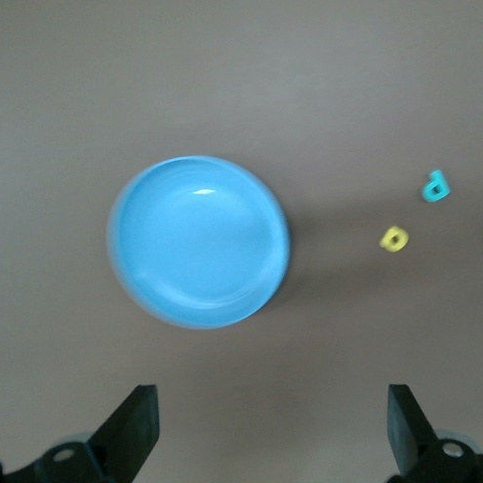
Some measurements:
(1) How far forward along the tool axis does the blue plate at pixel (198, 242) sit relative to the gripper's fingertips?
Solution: 29.4 cm
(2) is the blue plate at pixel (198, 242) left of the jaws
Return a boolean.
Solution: true
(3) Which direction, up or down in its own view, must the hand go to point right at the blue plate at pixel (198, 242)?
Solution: up
